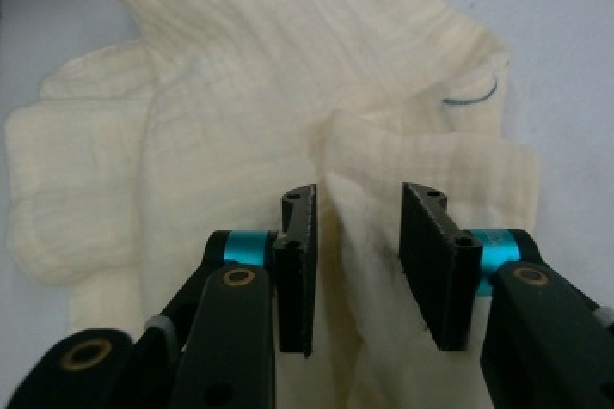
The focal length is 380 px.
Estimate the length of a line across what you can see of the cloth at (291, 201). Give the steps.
Real size ≈ 16.7 cm
Opposite edges: (12, 201), (535, 201)
Size in pixels = 535 − 12 = 523 px
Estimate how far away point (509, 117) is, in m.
0.12
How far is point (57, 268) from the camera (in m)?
0.13
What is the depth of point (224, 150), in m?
0.13
